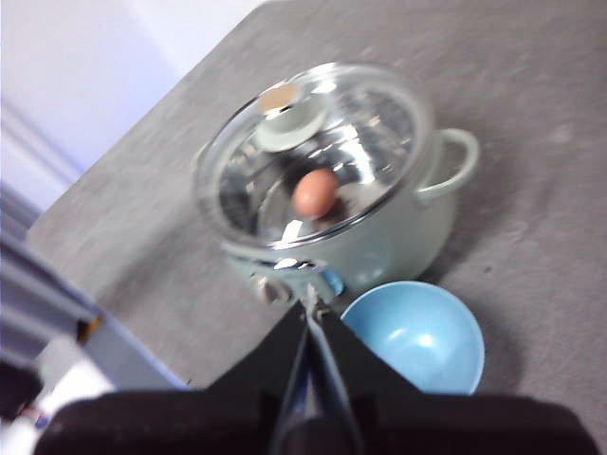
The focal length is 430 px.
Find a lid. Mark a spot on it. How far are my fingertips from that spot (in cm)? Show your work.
Where the fingertips would meet: pixel (310, 308), depth ≈ 13.4 cm
Lid: pixel (355, 122), depth ≈ 47.0 cm
Forward = object depth − fingertip depth = 47.0 − 13.4 = 33.6 cm
Right of the fingertips ≈ 4.9 cm
Down from the fingertips ≈ -14.0 cm
Total distance = √(forward² + right² + down²) = √(33.6² + 4.9² + (-14.0)²) = 36.7 cm
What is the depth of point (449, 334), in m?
0.367
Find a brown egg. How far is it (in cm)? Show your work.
Location: (315, 191)
Edge pixels: (297, 212), (334, 175)
Apparent size = √((334 − 297)² + (212 − 175)²) = 52 px
Actual size ≈ 5.5 cm
Distance from the camera = focal length × actual size ÷ apparent size = 430 × 5.5 ÷ 52 = 45.5 cm
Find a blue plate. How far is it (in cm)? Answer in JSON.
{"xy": [415, 326], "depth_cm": 38.7}
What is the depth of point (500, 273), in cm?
40.4
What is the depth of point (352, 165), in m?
0.508
